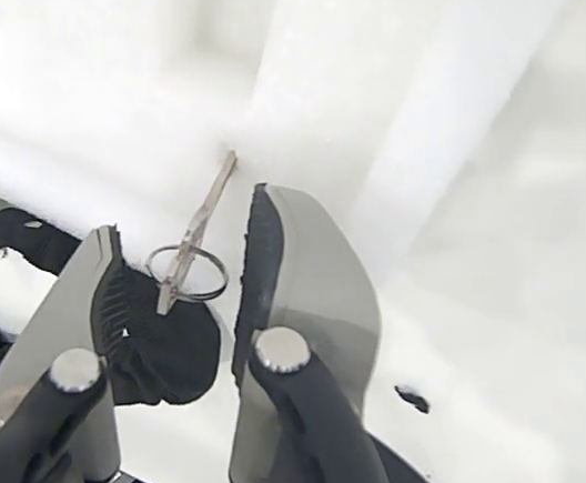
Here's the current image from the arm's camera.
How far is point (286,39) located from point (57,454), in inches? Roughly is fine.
I get 4 in.
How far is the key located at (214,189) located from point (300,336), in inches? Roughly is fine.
I get 2 in.
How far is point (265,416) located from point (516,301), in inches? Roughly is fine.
I get 5 in.
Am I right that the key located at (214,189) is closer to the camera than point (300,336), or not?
No.
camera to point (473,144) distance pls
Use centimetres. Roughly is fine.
Somewhere near 11 cm.
